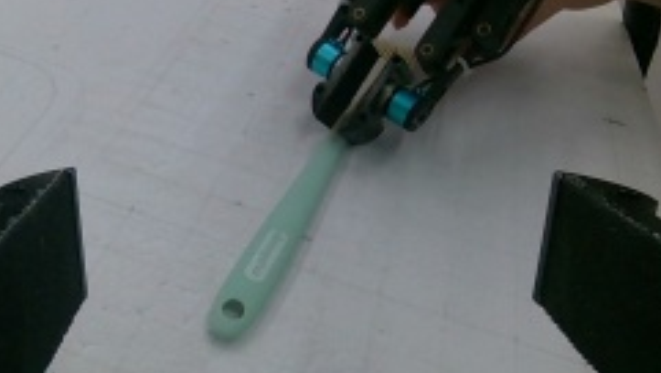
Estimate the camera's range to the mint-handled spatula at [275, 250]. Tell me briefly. Somewhere near 21.9 cm.
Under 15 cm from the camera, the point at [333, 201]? No.
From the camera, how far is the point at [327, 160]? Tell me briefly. Depth: 25.9 cm.
